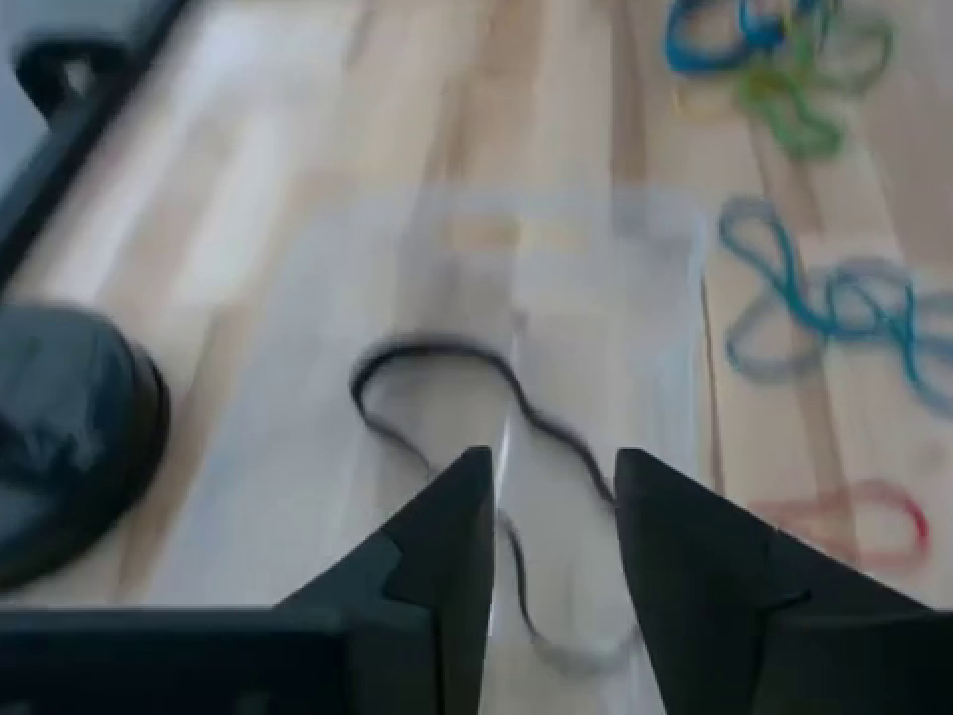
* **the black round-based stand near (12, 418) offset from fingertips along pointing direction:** 135 mm
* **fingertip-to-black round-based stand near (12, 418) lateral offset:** 205 mm to the left
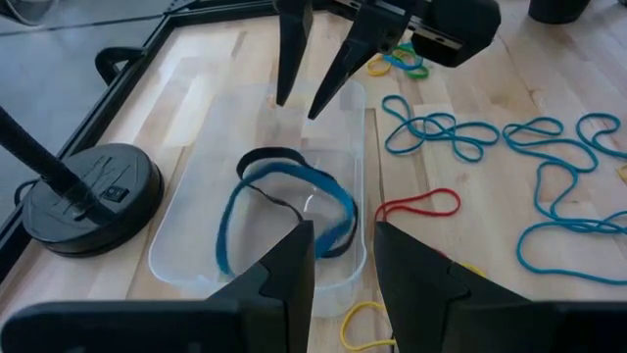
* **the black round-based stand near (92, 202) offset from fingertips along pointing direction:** 179 mm
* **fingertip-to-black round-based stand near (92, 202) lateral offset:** 226 mm to the left
